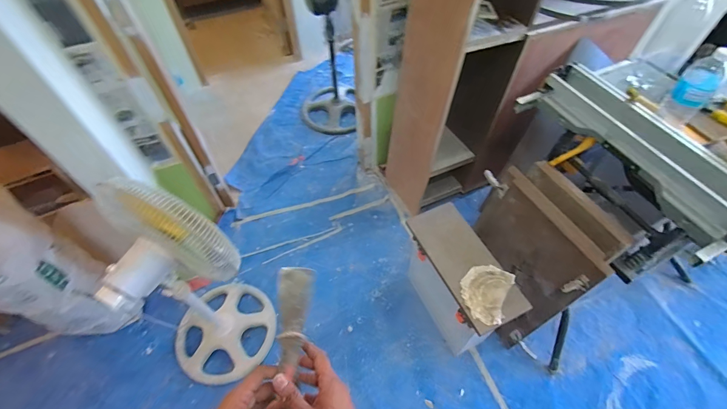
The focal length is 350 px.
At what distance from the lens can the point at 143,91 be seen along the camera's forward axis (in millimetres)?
1157

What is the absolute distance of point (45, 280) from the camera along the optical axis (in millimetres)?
1202

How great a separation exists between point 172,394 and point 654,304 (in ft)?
6.86

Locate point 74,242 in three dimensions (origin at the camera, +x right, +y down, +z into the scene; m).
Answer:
(-1.160, 0.152, 1.388)

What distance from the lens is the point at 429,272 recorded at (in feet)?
5.27

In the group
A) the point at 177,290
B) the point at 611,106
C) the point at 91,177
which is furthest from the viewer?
the point at 91,177

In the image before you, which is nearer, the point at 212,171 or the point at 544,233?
the point at 544,233

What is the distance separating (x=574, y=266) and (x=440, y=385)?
71.6cm

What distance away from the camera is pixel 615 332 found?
4.834 ft

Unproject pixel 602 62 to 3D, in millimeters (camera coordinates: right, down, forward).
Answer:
(885, -525, 1282)

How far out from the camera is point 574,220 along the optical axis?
1.06 metres

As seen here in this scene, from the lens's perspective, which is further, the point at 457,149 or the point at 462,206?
the point at 462,206

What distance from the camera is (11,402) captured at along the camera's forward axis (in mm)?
1335

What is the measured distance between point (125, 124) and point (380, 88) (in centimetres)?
101.8

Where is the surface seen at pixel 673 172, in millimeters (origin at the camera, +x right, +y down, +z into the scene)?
(753, -79, 840)

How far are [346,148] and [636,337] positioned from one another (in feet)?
5.65

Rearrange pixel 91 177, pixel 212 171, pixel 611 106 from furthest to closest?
pixel 212 171 > pixel 91 177 > pixel 611 106

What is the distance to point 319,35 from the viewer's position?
2.64m

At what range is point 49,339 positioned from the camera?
1455mm

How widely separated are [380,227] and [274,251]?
1.811 feet

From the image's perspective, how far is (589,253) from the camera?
101.9 cm

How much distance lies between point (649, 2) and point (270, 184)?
187.7cm

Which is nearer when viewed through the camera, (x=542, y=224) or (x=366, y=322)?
(x=542, y=224)
